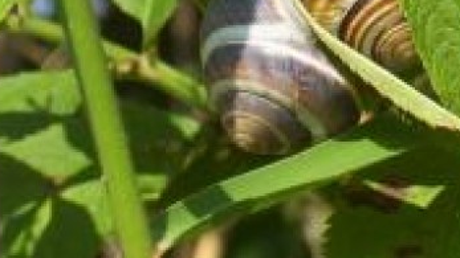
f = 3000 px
The distance from the camera to the green plant stem at x=122, y=62 comes out to 38.9 centimeters.
From where the picture was taken, the spot at x=313, y=97 is about 31.9 centimeters away.
Depth-wise, of the striped snail shell at x=269, y=69 and the spot at x=158, y=146, the nearer is the striped snail shell at x=269, y=69.
Given the spot at x=259, y=122 and the spot at x=5, y=105, the farther one from the lens is the spot at x=5, y=105.
The distance separating the striped snail shell at x=269, y=69 and the green plant stem at x=122, y=62 is roughly 7.3 centimeters.
As the crow flies, the spot at x=259, y=122 to the spot at x=313, y=97 is 0.8 centimeters.
